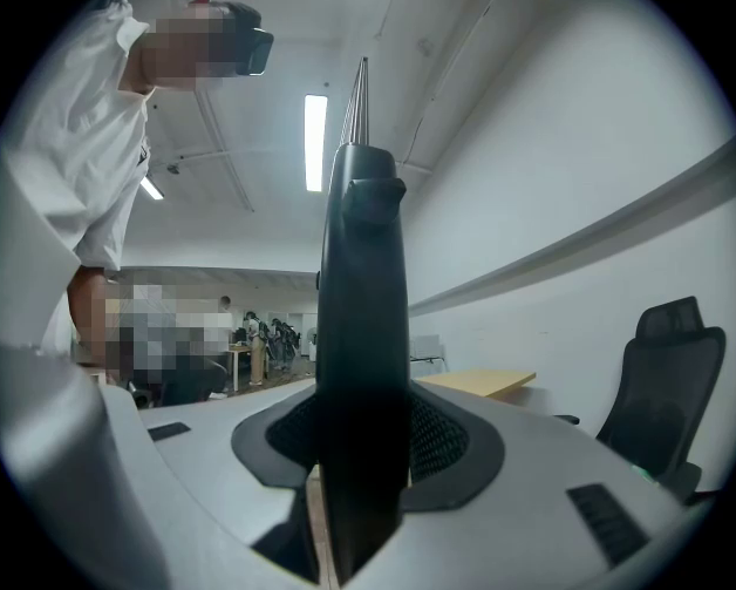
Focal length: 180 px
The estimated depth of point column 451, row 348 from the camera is one hundred ninety-four centimetres.
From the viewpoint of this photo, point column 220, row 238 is two hundred ninety centimetres away.
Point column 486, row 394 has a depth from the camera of seventy-three centimetres.
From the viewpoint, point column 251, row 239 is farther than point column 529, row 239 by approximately two hundred twelve centimetres.
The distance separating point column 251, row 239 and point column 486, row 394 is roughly four hundred eight centimetres.
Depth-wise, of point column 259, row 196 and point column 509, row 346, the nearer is point column 509, row 346.
